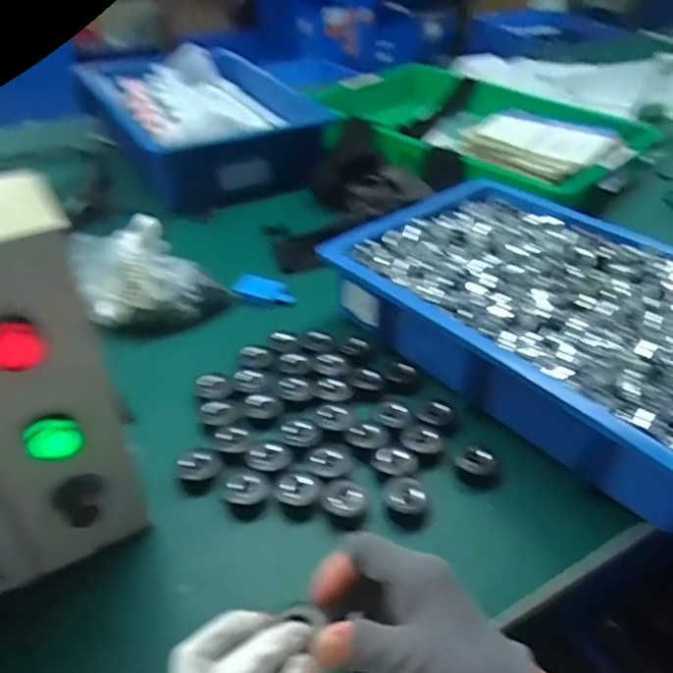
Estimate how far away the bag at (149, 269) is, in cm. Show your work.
Edge pixels: (78, 291), (229, 291)
Physical size: about 17.6 cm
Size in pixels = 229 - 78 = 151 px
Focal length: about 580 px
Depth = focal length * physical size / size in pixels = 580 * 17.6 / 151 = 67.6 cm
